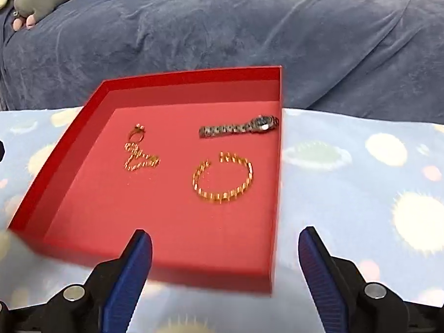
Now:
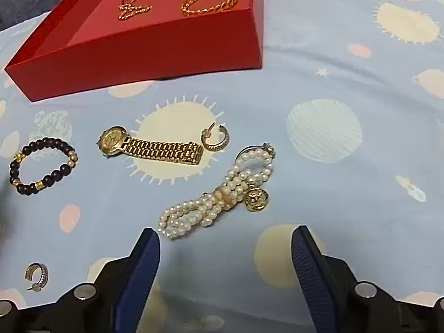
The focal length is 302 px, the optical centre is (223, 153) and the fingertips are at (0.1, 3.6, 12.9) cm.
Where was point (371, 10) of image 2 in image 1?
[390, 203]
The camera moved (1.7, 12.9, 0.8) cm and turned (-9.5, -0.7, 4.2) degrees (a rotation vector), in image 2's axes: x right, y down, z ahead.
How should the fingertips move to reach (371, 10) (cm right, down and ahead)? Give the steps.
In image 1: (390, 203)
Lens distortion: too large to triangulate
Depth: about 23.7 cm
Right of the camera: about 14.1 cm
Down from the camera: about -13.6 cm
From the fingertips = (right, down, depth) - fingertips = (14.1, -13.6, 23.7) - (0.1, 3.6, 12.9) = (14.0, -17.2, 10.8) cm
Is that point where the fingertips would close? no
